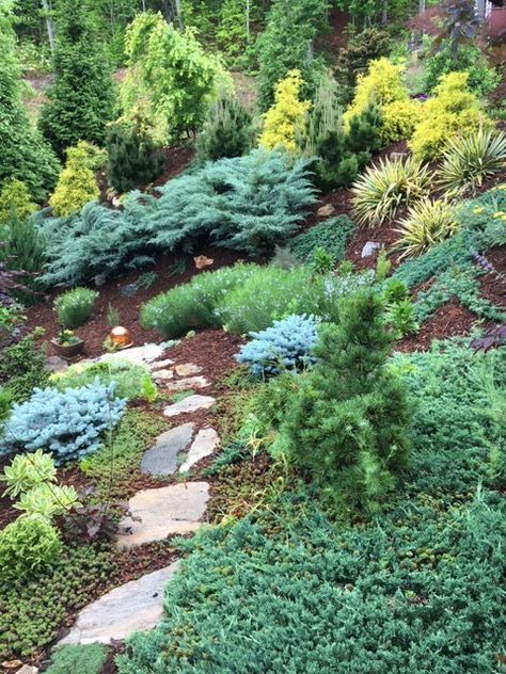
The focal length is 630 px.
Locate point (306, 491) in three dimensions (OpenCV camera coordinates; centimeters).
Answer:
(28, 80, 330)

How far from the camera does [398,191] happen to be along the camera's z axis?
770 cm

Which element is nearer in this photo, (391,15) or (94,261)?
(94,261)

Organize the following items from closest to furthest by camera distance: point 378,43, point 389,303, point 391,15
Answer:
point 389,303, point 378,43, point 391,15

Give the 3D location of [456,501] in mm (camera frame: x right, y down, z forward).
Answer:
(963, 781, 3008)

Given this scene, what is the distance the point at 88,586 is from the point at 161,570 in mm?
376

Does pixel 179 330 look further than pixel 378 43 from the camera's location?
No

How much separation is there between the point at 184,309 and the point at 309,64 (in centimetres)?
1102

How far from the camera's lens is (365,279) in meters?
5.69

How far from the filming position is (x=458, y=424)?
3.45m

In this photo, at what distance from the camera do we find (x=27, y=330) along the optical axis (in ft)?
19.6

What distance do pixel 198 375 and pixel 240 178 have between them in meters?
4.26

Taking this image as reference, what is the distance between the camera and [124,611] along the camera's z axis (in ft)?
9.62

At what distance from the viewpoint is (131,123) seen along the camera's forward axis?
39.5 ft

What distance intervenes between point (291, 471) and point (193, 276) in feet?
16.4

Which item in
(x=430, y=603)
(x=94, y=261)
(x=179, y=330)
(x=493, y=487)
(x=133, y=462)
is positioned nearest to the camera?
(x=430, y=603)

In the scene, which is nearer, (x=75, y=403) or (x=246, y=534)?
(x=246, y=534)

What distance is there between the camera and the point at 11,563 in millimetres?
3242

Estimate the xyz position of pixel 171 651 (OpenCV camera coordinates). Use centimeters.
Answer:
(-33, 127, 256)

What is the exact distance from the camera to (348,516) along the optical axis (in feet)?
10.0

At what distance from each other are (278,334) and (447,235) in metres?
2.81

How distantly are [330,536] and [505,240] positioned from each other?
3593 millimetres

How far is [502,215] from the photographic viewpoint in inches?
216
